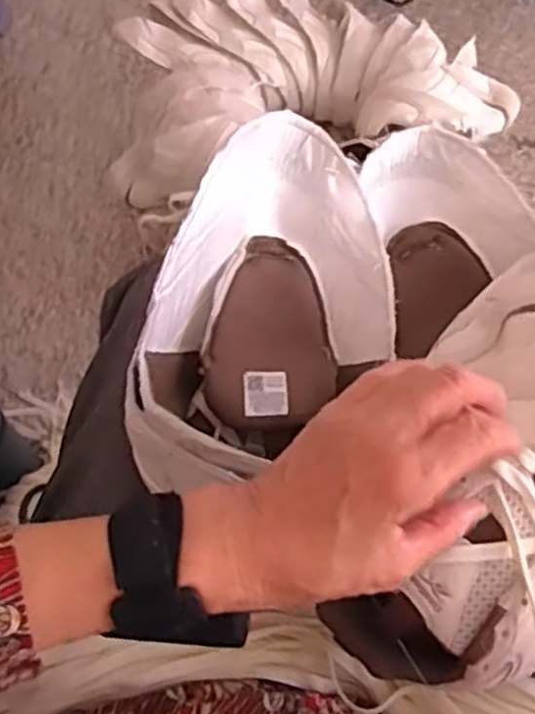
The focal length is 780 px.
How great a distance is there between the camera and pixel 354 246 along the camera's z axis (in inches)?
18.50

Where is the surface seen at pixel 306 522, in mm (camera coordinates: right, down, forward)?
(17, 70, 322)

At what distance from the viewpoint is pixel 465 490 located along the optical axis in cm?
37.0

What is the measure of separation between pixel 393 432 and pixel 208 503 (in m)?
0.086

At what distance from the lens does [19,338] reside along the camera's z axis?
3.444 ft

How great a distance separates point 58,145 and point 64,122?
0.046 metres

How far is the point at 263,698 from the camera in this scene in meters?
0.414

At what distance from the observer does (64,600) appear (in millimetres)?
311

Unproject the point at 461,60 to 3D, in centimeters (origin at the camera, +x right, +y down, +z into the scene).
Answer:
(24.2, -36.4, 96.6)

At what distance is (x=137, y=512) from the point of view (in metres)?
0.330

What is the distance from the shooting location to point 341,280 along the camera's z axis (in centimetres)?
47.6

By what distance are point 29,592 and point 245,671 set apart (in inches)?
6.93

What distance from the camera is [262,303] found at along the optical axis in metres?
0.459

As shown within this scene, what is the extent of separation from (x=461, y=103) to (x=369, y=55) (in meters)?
0.126

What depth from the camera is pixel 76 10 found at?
1287 millimetres

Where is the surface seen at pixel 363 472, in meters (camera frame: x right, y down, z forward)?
(0.040, 0.048, 0.317)
